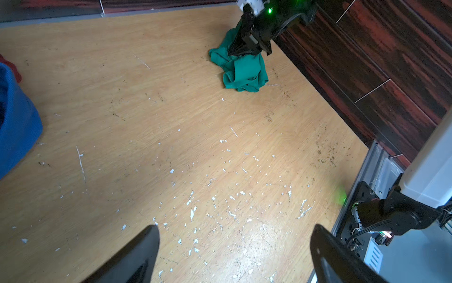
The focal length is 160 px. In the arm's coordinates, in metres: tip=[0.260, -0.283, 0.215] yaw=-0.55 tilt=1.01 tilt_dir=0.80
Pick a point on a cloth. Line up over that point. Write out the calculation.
Cloth: at (245, 76)
Where the gripper would land: (185, 235)
Error right in the image ≈ 0.113 m
Error up in the image ≈ 0.359 m
Image right, in the arm's axes = (cos(yaw), sin(yaw)) = (cos(-0.55), sin(-0.55)) = (0.853, -0.523)
Image up, in the arm's axes = (-sin(yaw), cos(yaw)) = (0.523, 0.853)
Move = error right × image right + error up × image up = 0.113 × (0.853, -0.523) + 0.359 × (0.523, 0.853) = (0.284, 0.247) m
Target = tip + move = (0.260, -0.283) + (0.284, 0.247) = (0.544, -0.036) m
Length of the move = √(0.284² + 0.247²) = 0.376 m
Lined up before the move (within 0.02 m)? 0.376 ≥ 0.02, so no
